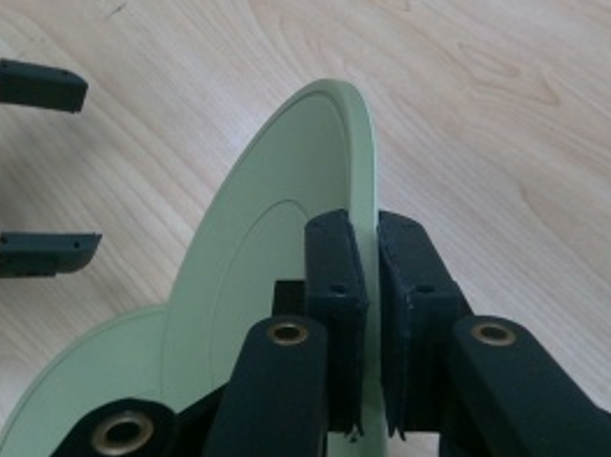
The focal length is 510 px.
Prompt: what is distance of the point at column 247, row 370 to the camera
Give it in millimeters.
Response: about 66 mm

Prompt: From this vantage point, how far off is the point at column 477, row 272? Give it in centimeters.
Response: about 22.4 cm

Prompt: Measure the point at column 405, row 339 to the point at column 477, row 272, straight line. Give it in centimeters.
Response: about 15.7 cm

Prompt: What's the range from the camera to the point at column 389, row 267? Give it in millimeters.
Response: about 89 mm

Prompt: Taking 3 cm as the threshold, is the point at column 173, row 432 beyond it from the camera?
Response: yes

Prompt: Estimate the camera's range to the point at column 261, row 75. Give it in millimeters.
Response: about 285 mm

